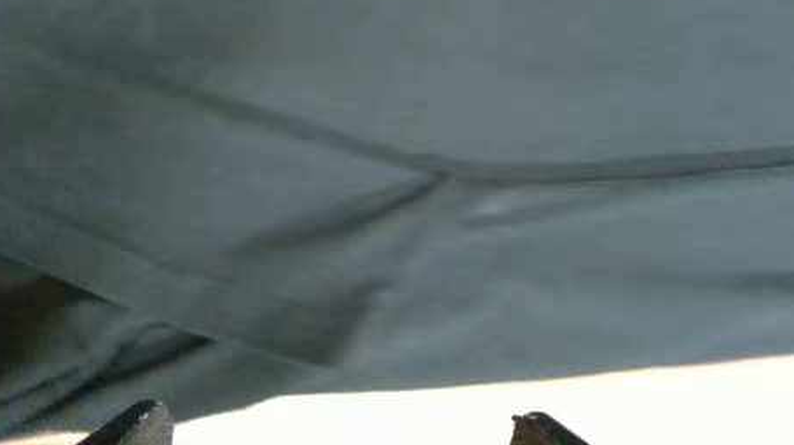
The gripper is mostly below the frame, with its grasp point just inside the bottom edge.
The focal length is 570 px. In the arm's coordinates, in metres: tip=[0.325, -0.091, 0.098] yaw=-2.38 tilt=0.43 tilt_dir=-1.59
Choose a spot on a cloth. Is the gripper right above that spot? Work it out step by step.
Cloth: at (225, 163)
Going straight down, the gripper lands at: (246, 282)
Error right in the image ≈ -0.006 m
Error up in the image ≈ 0.042 m
Image right, in the arm's axes = (cos(yaw), sin(yaw)) = (cos(-2.38), sin(-2.38)) = (-0.724, -0.690)
Image up, in the arm's axes = (-sin(yaw), cos(yaw)) = (0.690, -0.724)
Move = error right · image right + error up · image up = -0.006 · (-0.724, -0.690) + 0.042 · (0.690, -0.724) = (0.033, -0.026) m
Goal = tip + move = (0.325, -0.091) + (0.033, -0.026) = (0.358, -0.117) m
Distance to move = √(0.033² + (-0.026)²) = 0.042 m
Lined up (within 0.02 m)? 0.042 ≥ 0.02, so no
